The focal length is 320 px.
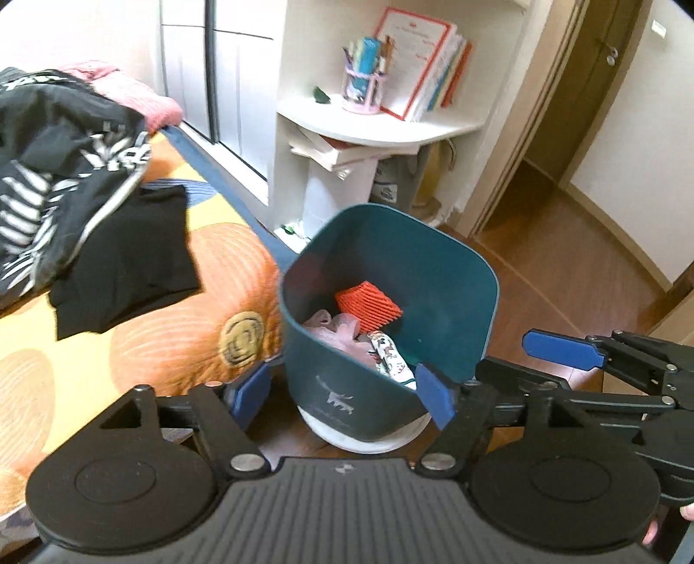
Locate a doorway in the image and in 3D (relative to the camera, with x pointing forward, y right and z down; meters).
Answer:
[577,144], at (1.361, 1.306, -0.795)

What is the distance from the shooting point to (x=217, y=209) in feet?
1.467

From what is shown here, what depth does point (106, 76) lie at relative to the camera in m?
0.675

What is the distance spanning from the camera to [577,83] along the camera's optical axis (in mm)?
1156

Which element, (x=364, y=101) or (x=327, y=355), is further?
(x=364, y=101)

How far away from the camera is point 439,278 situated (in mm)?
454

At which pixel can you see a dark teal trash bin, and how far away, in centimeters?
[434, 278], 45.9 centimeters

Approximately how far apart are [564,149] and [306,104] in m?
1.599

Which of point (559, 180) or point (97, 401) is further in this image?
point (559, 180)

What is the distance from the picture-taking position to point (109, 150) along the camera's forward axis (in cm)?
36.2

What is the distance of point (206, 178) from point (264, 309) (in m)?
0.254

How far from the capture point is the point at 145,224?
36.1 centimetres

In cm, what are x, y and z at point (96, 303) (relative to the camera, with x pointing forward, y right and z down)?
(31.3, -30.3, 2.2)

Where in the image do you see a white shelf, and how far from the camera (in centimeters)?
[377, 121], 65.9 centimeters

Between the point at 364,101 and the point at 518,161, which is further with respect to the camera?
the point at 518,161

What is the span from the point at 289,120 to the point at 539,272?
1.000 metres

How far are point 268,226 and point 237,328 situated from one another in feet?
2.096

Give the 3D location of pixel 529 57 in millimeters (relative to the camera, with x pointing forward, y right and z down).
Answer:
(606, 495, -611)

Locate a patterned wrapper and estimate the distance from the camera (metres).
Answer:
(389,355), 0.511 metres

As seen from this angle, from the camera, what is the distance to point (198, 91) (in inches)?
36.69

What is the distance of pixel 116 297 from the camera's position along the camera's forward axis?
31.5 cm

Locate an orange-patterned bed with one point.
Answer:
[151,329]
